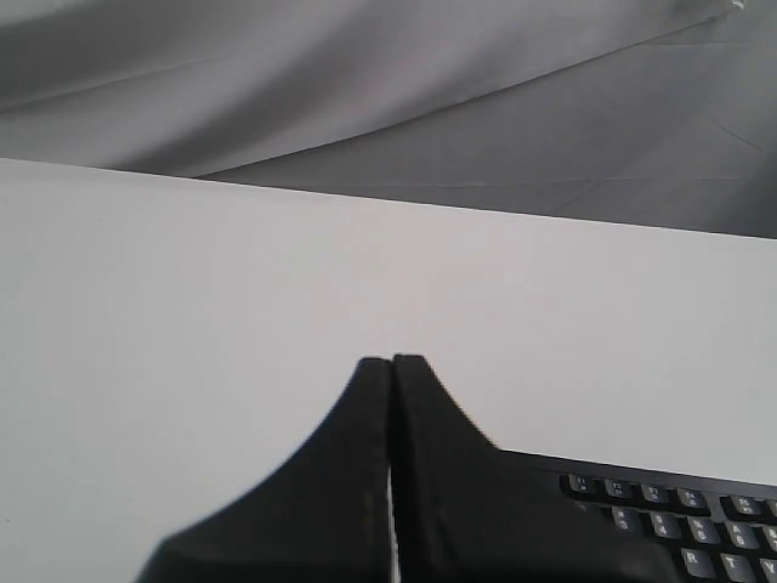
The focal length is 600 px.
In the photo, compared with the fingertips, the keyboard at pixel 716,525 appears lower.
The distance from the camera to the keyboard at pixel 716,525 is 296 millimetres.
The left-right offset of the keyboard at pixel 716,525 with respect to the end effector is 160 millimetres right.
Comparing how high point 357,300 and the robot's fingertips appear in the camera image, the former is higher.
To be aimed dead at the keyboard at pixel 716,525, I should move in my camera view down.
